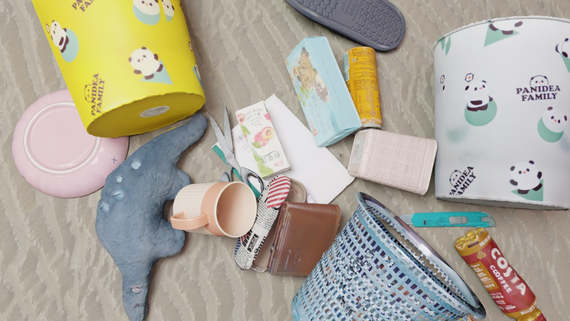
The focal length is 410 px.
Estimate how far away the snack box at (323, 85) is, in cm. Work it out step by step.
Edge pixels: (301, 40), (341, 139)
Real span ≈ 18.2 cm
Span in pixels = √((341 - 301)² + (139 - 40)²) = 107 px
Distance from the camera = focal length × real span / span in pixels = 410 × 18.2 / 107 = 69.7 cm
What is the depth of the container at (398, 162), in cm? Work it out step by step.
Edge pixels: (351, 149), (433, 167)
Real span ≈ 13.6 cm
Span in pixels = √((433 - 351)² + (167 - 149)²) = 84 px
Distance from the camera = focal length × real span / span in pixels = 410 × 13.6 / 84 = 66.4 cm
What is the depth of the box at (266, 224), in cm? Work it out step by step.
Edge pixels: (299, 182), (235, 262)
Real span ≈ 16.1 cm
Span in pixels = √((299 - 235)² + (262 - 182)²) = 102 px
Distance from the camera = focal length × real span / span in pixels = 410 × 16.1 / 102 = 64.7 cm
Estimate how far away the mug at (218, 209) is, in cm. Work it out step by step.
Edge pixels: (173, 203), (256, 213)
Real span ≈ 12.8 cm
Span in pixels = √((256 - 173)² + (213 - 203)²) = 84 px
Distance from the camera = focal length × real span / span in pixels = 410 × 12.8 / 84 = 62.5 cm
